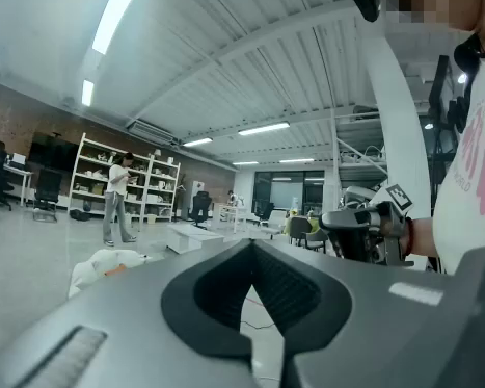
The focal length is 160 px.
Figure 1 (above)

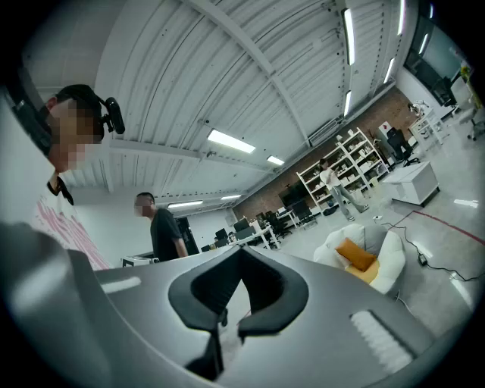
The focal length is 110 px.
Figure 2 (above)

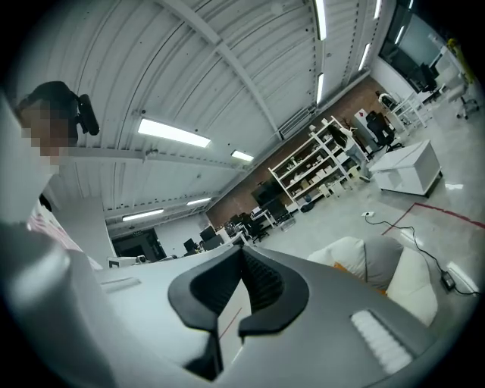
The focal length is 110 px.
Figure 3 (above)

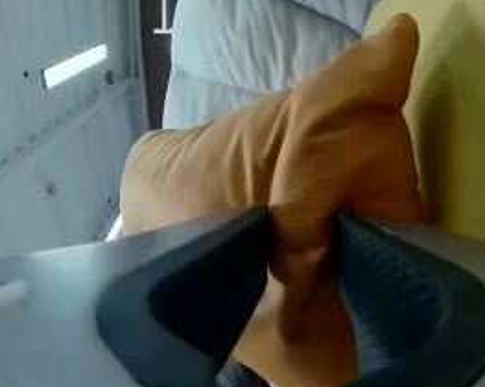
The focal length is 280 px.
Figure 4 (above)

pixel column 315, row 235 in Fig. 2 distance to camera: 2.59 meters.
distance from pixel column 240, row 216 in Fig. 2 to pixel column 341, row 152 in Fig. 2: 5.60 meters.
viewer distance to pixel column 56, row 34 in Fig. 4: 2.67 meters.
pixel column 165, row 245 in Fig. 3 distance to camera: 3.78 meters.
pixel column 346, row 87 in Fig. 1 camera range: 1.76 meters.
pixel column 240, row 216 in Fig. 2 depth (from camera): 6.25 meters.
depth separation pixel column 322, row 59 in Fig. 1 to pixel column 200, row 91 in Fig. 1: 1.01 meters.
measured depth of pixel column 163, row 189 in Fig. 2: 2.84 meters.
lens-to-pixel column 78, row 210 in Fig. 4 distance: 3.94 meters.
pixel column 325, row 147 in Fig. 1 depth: 4.18 meters.
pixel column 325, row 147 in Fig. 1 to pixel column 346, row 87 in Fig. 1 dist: 2.59 meters.
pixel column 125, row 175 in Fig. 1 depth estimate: 2.27 meters.
